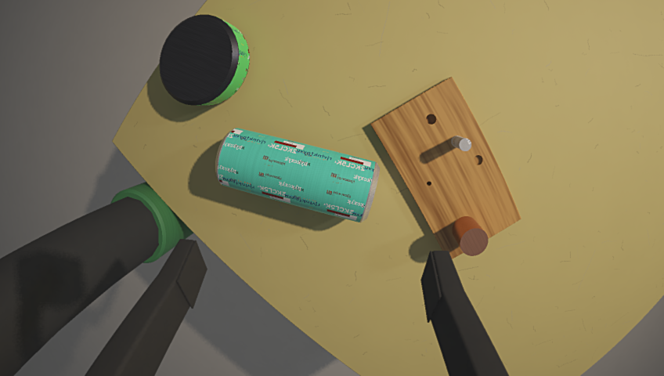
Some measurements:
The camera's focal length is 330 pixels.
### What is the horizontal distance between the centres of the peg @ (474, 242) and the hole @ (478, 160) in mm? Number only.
66

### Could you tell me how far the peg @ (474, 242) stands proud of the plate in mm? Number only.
33

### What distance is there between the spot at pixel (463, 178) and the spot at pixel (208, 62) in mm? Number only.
248

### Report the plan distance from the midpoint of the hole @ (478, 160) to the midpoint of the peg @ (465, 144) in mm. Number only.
27

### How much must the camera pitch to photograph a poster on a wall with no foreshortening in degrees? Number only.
75

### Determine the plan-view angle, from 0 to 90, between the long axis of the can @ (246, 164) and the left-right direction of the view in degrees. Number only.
13

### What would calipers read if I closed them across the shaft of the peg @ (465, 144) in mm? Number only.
10

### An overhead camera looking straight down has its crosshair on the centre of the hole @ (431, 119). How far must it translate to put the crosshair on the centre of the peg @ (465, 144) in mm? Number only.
30

